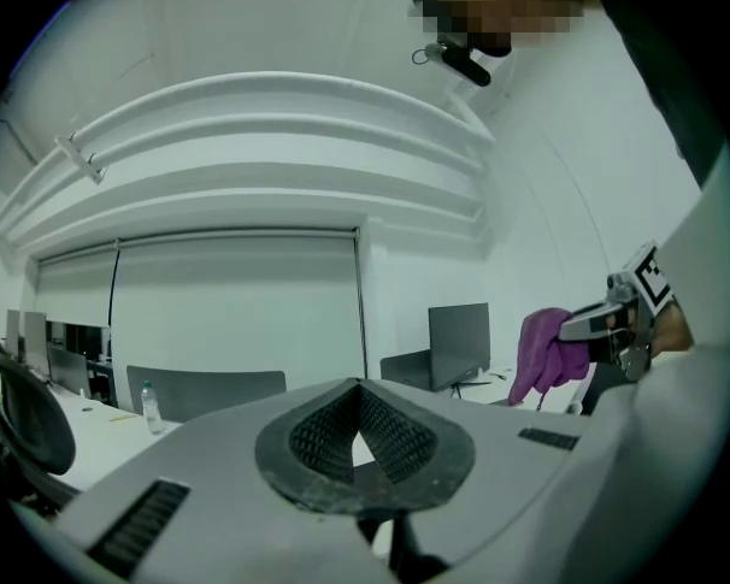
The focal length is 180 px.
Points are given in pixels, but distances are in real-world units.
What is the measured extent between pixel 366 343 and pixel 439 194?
116.0 cm

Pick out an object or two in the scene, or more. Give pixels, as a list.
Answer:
- cloth [548, 353]

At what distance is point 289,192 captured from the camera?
90.2cm

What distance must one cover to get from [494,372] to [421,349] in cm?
58.5

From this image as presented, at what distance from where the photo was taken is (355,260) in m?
1.163

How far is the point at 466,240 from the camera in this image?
130.0 cm

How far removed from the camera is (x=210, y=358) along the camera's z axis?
772 millimetres

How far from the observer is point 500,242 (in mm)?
1210

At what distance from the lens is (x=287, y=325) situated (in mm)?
950

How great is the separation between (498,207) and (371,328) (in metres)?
1.373

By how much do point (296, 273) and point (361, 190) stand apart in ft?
2.144

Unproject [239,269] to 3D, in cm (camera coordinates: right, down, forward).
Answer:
(-72.6, -13.3, 91.6)

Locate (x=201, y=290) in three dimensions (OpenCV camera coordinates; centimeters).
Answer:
(-92.8, -0.7, 82.0)

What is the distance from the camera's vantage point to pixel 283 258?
101.4 cm

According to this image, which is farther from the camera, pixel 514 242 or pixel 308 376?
pixel 514 242

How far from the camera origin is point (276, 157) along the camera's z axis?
784 mm

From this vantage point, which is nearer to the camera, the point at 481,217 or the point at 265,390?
the point at 265,390

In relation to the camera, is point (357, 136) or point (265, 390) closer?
point (265, 390)
